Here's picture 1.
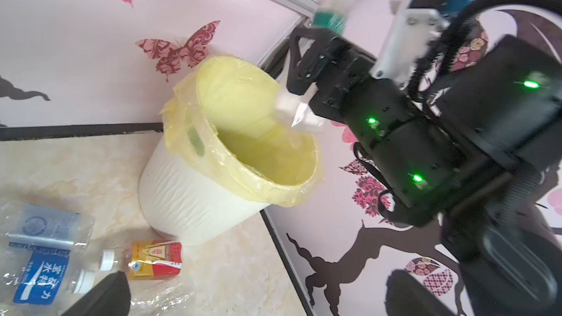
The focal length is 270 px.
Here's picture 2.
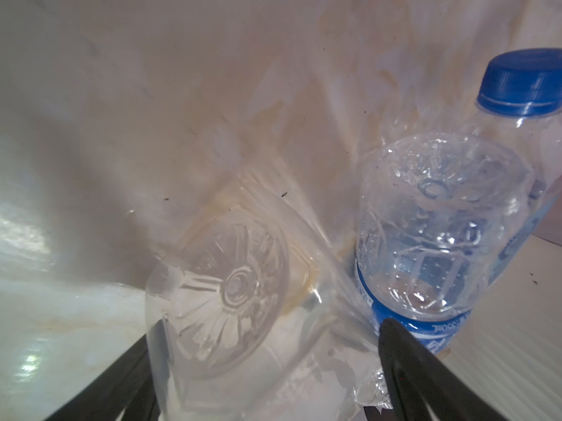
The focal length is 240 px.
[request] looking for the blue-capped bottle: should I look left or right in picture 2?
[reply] right
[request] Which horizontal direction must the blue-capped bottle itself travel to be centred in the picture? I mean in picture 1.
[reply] right
